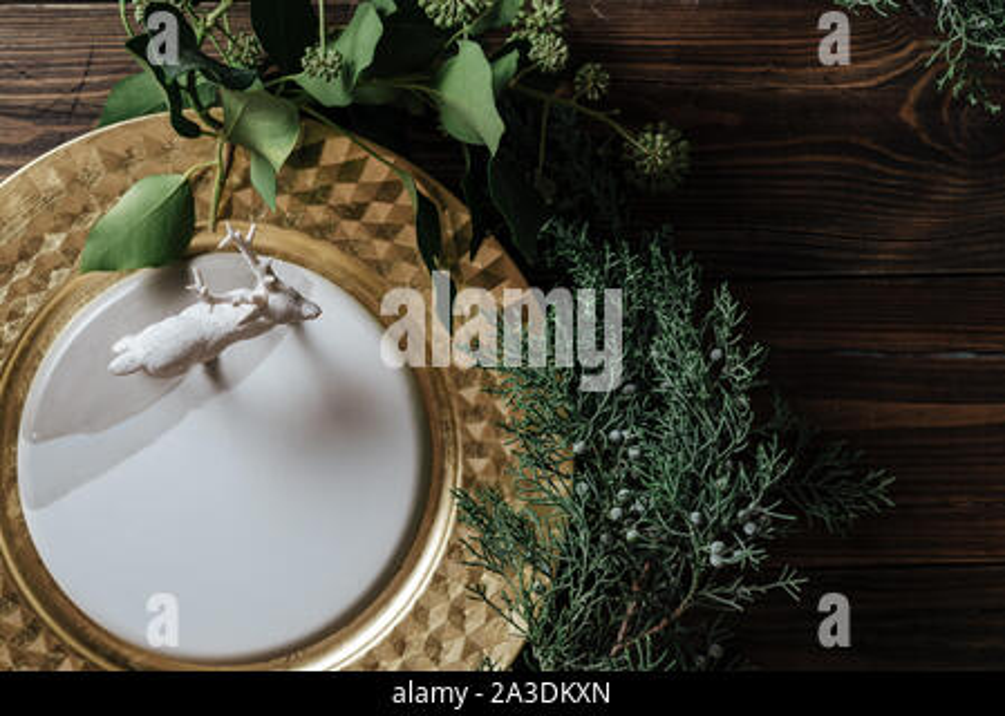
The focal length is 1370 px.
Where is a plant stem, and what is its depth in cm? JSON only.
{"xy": [218, 182], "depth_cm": 62.8}
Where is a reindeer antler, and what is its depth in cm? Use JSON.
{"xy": [249, 253], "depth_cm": 60.1}
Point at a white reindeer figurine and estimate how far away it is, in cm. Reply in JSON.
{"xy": [213, 321], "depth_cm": 60.7}
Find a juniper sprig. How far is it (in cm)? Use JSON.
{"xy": [647, 484], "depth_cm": 59.7}
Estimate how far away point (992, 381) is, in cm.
70.3
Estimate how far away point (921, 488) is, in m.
0.697
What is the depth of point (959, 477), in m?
0.699
